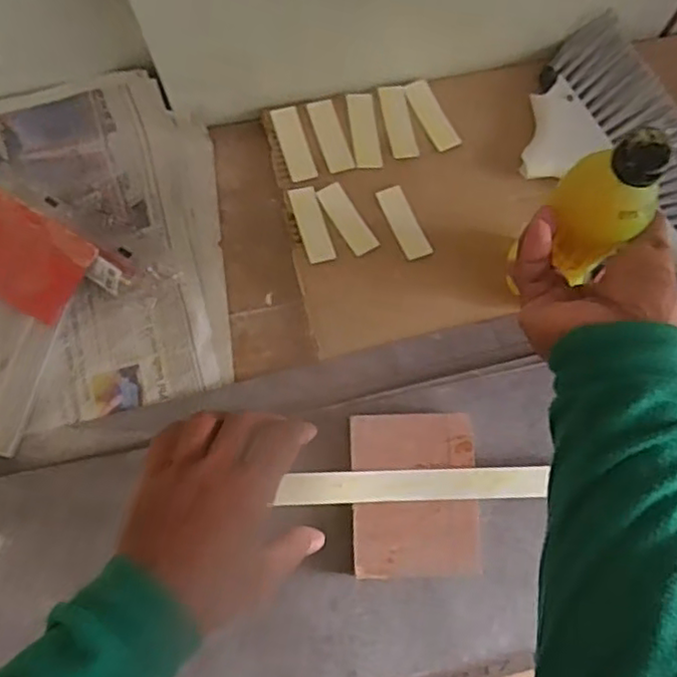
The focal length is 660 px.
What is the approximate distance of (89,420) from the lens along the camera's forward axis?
0.532 m

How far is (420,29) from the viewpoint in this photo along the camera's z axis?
57.2 cm

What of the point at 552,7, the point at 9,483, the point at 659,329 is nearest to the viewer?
the point at 659,329

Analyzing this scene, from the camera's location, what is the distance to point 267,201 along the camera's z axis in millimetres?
572

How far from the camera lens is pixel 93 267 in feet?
1.672

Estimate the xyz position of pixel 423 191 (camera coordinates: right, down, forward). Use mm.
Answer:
(73, -127, 573)

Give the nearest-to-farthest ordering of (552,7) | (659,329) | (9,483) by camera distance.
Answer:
(659,329) → (9,483) → (552,7)

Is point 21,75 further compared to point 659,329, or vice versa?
point 21,75

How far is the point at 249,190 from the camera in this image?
57.4cm

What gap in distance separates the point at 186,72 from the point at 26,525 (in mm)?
373

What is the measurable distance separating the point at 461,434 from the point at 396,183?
224 mm

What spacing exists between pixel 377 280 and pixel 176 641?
31.9cm

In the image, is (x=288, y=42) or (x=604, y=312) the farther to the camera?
(x=288, y=42)

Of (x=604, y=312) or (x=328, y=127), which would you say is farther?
(x=328, y=127)

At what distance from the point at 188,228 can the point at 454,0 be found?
0.298m

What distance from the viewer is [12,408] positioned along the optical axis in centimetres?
52.3

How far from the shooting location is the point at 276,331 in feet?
1.816

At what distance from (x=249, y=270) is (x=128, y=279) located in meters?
0.101

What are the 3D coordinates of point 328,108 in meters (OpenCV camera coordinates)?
(-0.008, -0.202, 0.581)

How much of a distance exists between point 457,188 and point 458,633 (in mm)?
361

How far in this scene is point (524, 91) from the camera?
59.3 centimetres

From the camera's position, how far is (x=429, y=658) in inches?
19.35

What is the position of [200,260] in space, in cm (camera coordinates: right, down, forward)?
(-11.7, -6.6, 56.2)
